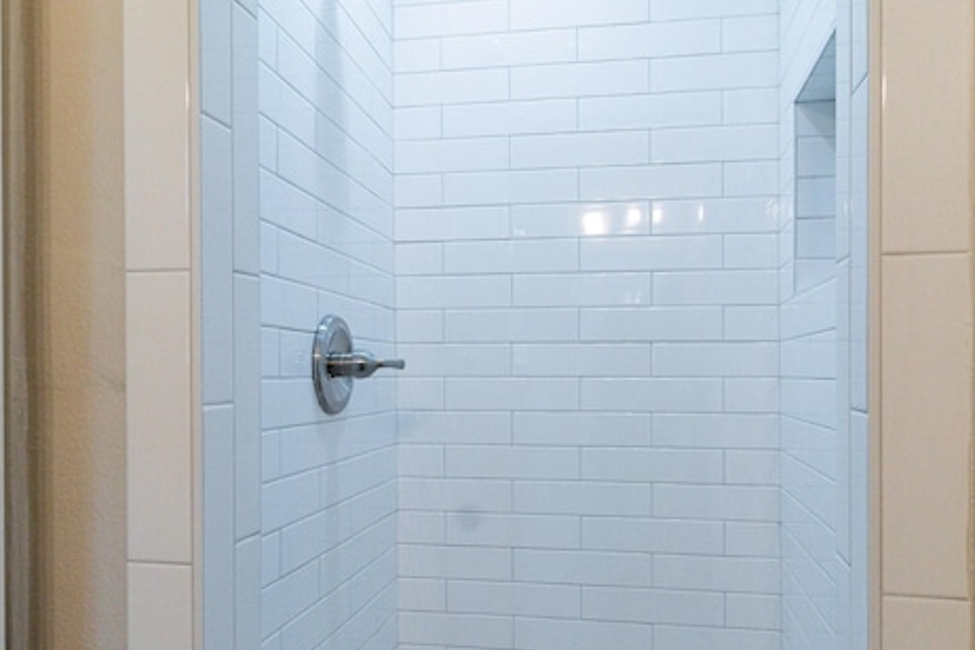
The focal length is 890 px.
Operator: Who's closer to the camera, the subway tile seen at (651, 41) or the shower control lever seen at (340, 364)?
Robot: the shower control lever
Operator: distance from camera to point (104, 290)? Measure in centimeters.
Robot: 102 centimeters
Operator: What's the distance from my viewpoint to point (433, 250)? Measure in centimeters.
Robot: 201 centimeters
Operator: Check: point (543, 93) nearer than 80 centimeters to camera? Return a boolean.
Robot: false
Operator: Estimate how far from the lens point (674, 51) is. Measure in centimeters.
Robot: 189 centimeters
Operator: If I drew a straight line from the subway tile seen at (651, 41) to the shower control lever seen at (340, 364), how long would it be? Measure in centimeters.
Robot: 97 centimeters
